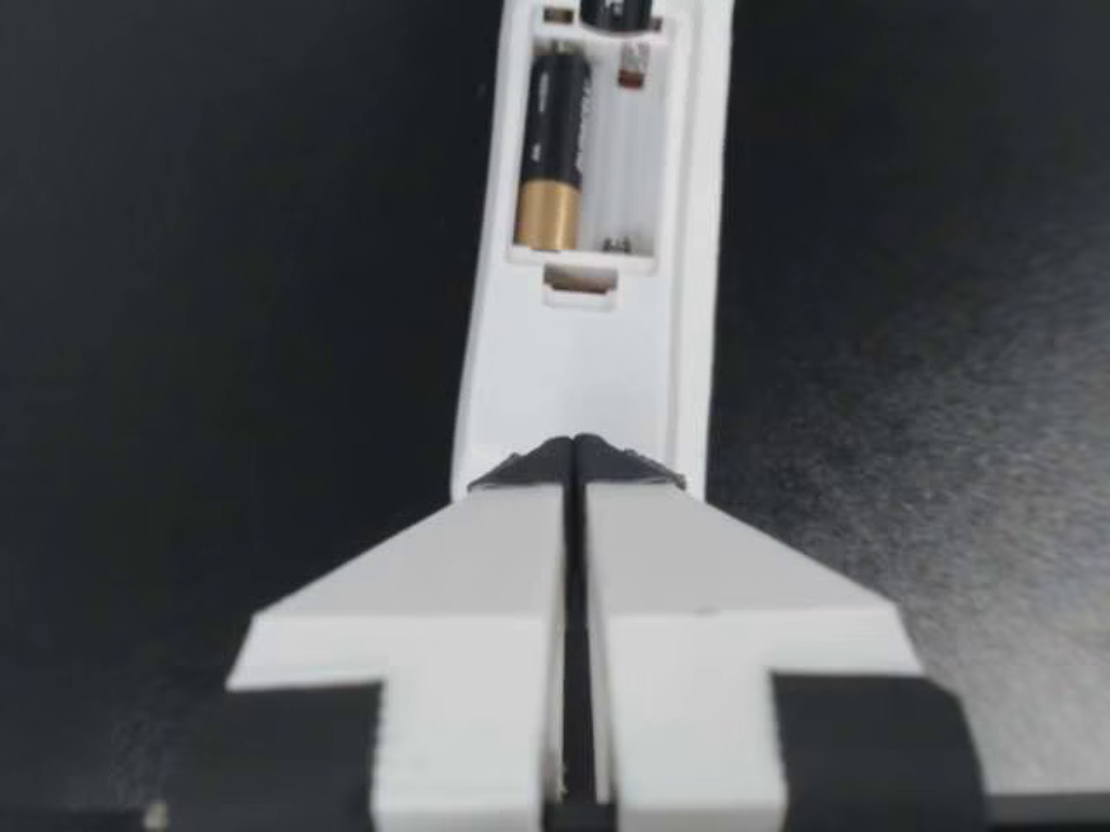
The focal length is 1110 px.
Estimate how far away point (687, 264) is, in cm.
24.2
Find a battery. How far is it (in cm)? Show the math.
Position in the image: (548, 200)
Edges: (525, 145), (582, 150)
Size in the image = √((582 - 525)² + (150 - 145)²) = 57 px
True size ≈ 1.2 cm
Depth = focal length × true size / size in the image = 1110 × 1.2 / 57 = 23.4 cm
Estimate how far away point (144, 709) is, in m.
0.23
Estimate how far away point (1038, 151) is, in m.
0.26
